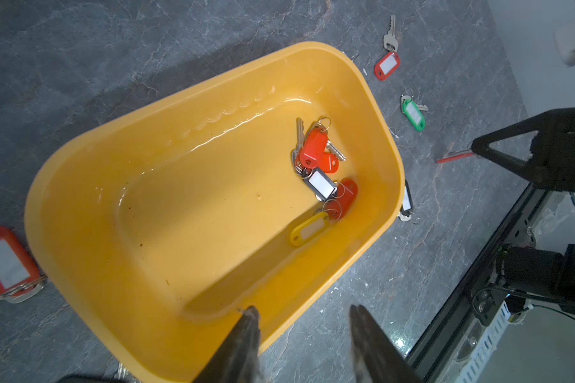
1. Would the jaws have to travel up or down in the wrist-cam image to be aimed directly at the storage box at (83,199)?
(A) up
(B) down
A
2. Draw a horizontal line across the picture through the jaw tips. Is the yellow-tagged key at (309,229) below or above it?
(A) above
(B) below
A
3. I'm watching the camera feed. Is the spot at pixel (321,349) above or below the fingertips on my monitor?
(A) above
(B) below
B
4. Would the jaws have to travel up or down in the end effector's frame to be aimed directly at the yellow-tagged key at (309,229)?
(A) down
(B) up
A
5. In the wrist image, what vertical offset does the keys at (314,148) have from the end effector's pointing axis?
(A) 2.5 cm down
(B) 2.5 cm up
B
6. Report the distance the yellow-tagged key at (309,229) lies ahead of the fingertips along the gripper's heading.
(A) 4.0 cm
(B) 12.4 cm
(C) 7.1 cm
B
